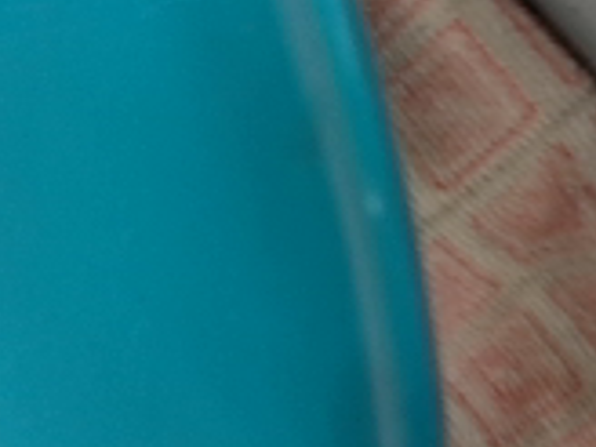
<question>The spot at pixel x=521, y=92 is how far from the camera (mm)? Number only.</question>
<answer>146</answer>
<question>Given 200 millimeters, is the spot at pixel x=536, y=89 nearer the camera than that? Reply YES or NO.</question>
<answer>YES.</answer>
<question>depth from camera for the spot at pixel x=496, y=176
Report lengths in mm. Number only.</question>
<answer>152</answer>
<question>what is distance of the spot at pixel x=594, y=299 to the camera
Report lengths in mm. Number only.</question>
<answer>165</answer>
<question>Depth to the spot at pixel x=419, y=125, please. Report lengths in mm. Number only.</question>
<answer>152</answer>
